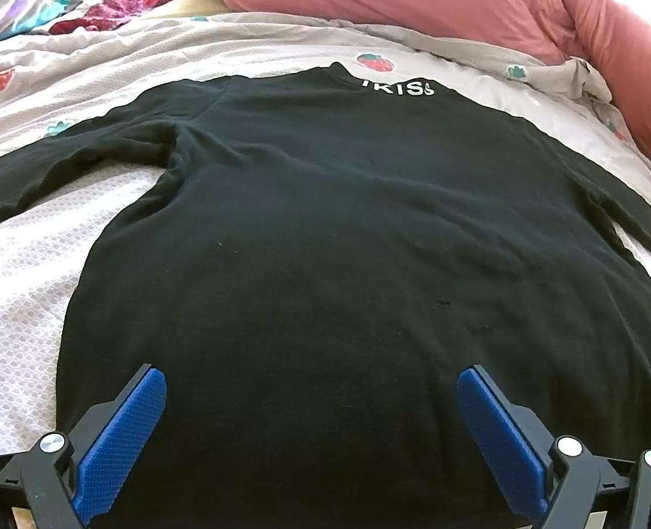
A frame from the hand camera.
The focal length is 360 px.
the spot at pixel <471, 432> depth (from camera):
3.8 in.
the spot at pixel <200, 4> depth (from camera):
25.4 in.
Distance (the spot at pixel <560, 277>, the spot at pixel <387, 135>):
7.5 in.
estimated depth of the spot at pixel <139, 394>:
3.6 in.
farther from lens, the spot at pixel <387, 135> or the spot at pixel <545, 84>:
The spot at pixel <545, 84>.
